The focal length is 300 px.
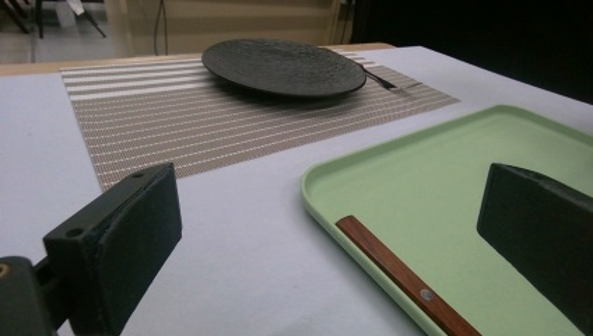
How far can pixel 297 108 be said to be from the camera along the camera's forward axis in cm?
33.8

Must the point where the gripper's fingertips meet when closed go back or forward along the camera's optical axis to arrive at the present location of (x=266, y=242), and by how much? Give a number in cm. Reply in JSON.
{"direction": "forward", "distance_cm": 7.0}

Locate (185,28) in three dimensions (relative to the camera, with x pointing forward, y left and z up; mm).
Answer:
(1460, 536, 673)

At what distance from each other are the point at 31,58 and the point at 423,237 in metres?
2.807

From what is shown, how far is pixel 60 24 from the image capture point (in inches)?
108.71

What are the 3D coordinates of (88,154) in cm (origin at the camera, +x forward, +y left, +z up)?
(22.3, 15.4, 1.0)

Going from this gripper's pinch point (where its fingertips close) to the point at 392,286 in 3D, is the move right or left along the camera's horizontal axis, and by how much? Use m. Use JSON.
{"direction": "right", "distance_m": 0.038}

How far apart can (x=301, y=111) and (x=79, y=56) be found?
101.70 inches

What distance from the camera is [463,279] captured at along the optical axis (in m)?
0.178

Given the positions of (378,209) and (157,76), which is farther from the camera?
(157,76)

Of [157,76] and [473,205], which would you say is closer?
[473,205]

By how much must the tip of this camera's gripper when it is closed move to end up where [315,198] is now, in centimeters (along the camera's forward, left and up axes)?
(10.5, -0.4, -1.9)

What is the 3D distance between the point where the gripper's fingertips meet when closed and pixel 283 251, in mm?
83

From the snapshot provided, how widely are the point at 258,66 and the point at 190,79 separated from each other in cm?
9.2

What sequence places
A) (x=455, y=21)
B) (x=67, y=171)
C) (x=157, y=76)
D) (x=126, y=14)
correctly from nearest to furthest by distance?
1. (x=67, y=171)
2. (x=157, y=76)
3. (x=455, y=21)
4. (x=126, y=14)

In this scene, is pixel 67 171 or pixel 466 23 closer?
pixel 67 171

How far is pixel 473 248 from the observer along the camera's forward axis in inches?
7.84

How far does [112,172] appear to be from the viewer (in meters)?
0.212

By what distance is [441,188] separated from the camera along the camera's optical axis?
24.8 centimetres

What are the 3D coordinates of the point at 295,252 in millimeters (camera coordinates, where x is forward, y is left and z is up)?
(179, 0, -50)

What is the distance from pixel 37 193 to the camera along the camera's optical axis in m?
0.187

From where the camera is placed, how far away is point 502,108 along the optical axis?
402 millimetres

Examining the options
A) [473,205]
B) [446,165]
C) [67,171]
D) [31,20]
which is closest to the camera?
[67,171]

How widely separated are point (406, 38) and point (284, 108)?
4.290 ft

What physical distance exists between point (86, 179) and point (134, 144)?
1.92 inches

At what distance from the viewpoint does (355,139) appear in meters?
0.303

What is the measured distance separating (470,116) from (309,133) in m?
0.208
